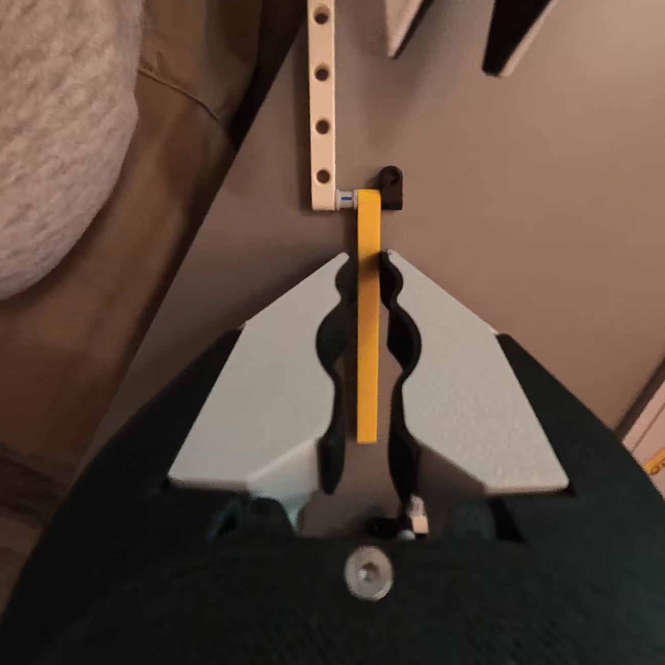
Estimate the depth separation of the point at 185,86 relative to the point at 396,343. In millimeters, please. ~43mm.
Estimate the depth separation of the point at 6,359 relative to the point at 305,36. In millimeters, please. ~53mm.
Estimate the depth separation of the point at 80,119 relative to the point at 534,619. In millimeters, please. ~79mm.
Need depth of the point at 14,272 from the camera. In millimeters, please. ~147mm.
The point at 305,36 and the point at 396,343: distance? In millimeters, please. ~105mm.
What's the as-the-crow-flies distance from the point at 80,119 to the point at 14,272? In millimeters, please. ~56mm.
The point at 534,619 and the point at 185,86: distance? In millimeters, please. ~181mm.
